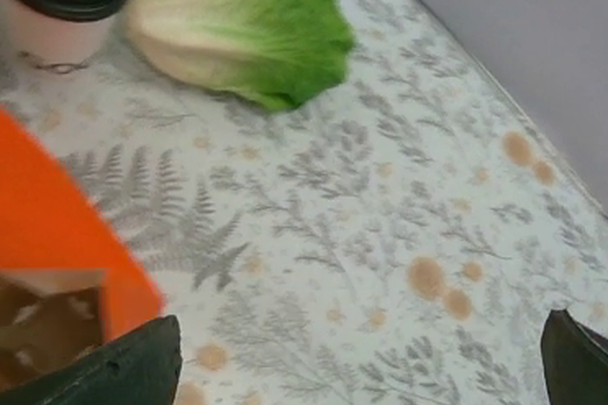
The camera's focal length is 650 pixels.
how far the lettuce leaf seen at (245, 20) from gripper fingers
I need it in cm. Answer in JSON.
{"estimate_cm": 39.6}
